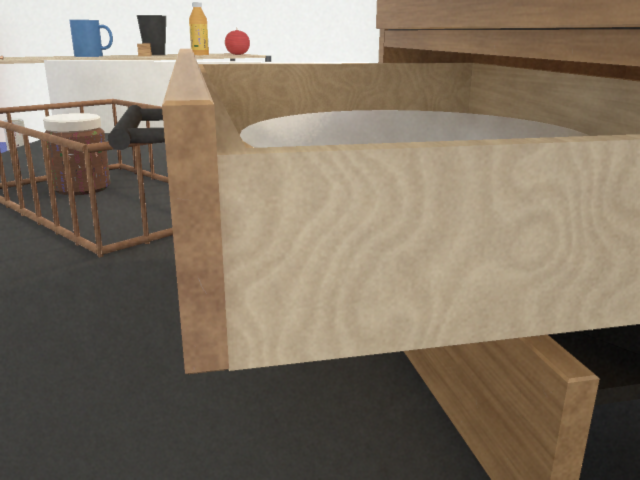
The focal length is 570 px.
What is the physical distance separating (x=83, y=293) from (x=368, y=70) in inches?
13.16

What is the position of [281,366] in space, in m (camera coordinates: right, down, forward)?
(-0.024, 0.080, 0.360)

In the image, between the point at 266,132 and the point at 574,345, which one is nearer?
the point at 574,345

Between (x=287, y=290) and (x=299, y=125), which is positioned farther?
(x=299, y=125)

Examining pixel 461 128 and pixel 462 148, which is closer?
pixel 462 148

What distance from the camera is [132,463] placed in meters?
0.279

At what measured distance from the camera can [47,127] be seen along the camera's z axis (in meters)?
0.705

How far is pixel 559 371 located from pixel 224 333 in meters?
0.116

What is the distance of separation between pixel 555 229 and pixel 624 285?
0.035m

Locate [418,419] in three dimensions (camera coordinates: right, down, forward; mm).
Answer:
(54, 98, 312)

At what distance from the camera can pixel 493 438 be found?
0.242 meters

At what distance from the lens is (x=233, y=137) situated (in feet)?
0.540

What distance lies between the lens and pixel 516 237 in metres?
0.168

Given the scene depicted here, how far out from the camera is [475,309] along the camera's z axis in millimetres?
174

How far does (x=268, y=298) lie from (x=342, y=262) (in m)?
0.023

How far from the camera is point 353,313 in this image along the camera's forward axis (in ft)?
0.541

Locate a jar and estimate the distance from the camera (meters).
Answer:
(80,133), 0.707 meters

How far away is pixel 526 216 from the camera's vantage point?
0.166 metres
